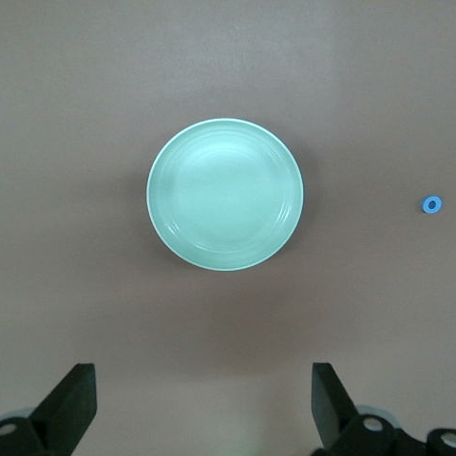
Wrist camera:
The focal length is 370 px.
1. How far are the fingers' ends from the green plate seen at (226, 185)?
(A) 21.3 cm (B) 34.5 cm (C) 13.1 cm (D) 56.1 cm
B
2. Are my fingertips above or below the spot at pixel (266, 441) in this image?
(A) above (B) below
A
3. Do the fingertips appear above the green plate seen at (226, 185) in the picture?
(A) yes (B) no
B
